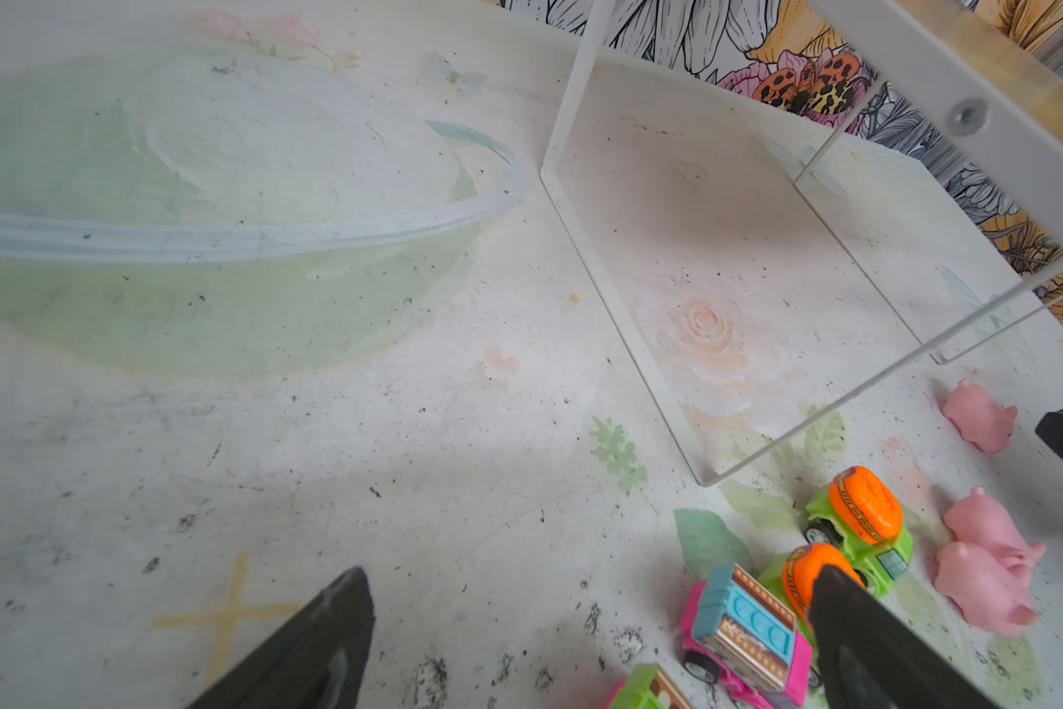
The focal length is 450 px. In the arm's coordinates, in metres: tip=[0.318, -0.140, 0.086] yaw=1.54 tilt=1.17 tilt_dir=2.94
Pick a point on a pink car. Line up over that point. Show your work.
Pink car: pixel (745, 640)
Going straight down, the gripper lands at: (504, 646)
Offset right in the picture ≈ 0.073 m
Offset up in the picture ≈ 0.000 m
Picture right, in the arm's axes = (cos(yaw), sin(yaw)) = (cos(1.54), sin(1.54)) = (0.031, 1.000)
Picture up, in the arm's axes = (-sin(yaw), cos(yaw)) = (-1.000, 0.031)
Move = offset right · picture right + offset up · picture up = 0.073 · (0.031, 1.000) + 0.000 · (-1.000, 0.031) = (0.002, 0.073) m
New position = tip + move = (0.318, -0.140) + (0.002, 0.073) = (0.320, -0.067) m
Length of the move = √(0.002² + 0.073²) = 0.073 m
Already lined up (within 0.02 m)? 0.073 ≥ 0.02, so no
